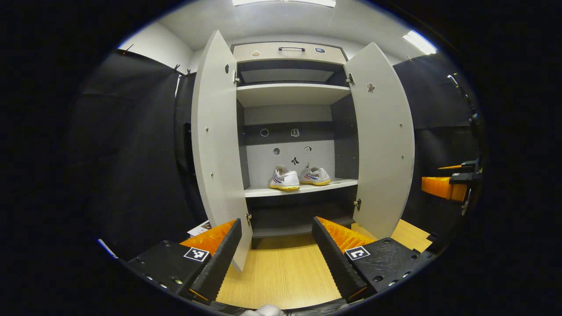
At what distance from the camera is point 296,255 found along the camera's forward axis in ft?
1.402

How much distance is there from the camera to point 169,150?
0.739 metres

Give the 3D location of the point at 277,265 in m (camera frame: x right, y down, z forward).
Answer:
(-0.011, 0.446, 0.375)

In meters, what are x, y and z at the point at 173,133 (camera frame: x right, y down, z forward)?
(-0.769, -0.207, 0.781)

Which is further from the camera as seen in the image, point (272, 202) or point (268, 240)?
point (272, 202)

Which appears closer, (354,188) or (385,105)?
(385,105)

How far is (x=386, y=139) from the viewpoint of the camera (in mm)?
336

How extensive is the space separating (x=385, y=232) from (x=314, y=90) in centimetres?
65.9

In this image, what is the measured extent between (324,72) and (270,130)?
17.86 inches

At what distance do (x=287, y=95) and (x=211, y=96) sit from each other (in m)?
0.389

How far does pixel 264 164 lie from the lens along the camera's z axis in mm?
723

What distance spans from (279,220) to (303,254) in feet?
0.715

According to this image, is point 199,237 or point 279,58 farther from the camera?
point 279,58

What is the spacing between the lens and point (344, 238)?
9.0 centimetres

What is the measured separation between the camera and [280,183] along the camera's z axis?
0.498 metres

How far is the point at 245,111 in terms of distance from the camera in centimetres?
68.6

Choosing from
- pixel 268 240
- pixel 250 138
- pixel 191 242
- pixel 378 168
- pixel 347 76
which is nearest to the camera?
pixel 191 242

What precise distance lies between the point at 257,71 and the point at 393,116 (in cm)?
58.9

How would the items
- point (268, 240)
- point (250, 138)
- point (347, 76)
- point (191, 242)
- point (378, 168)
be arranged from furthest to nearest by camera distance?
point (250, 138)
point (268, 240)
point (347, 76)
point (378, 168)
point (191, 242)

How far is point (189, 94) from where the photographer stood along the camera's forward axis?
2.702 ft

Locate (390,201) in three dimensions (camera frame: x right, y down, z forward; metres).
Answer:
(0.338, 0.149, 0.312)

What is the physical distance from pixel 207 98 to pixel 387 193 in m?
0.554

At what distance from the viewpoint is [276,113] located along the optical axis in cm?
70.2
